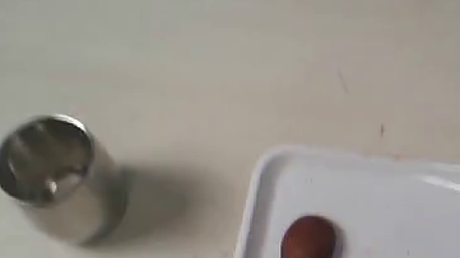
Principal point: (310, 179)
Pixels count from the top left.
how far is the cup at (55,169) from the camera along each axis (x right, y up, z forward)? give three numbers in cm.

[-18.9, 0.7, 46.8]

